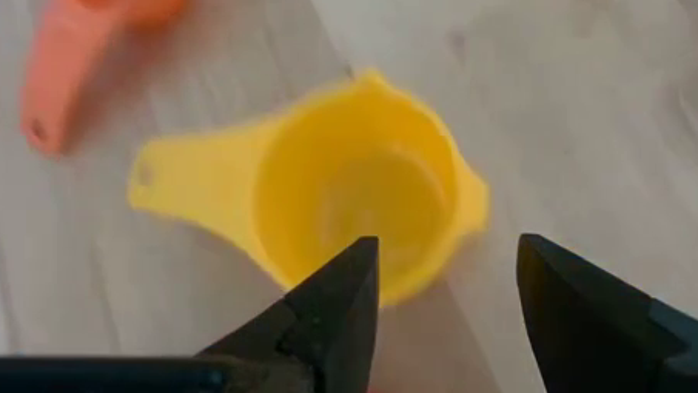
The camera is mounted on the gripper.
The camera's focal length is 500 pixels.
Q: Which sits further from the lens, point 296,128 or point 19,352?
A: point 19,352
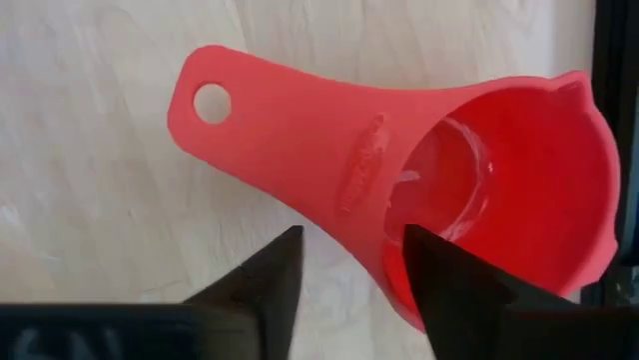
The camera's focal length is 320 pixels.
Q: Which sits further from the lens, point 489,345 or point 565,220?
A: point 565,220
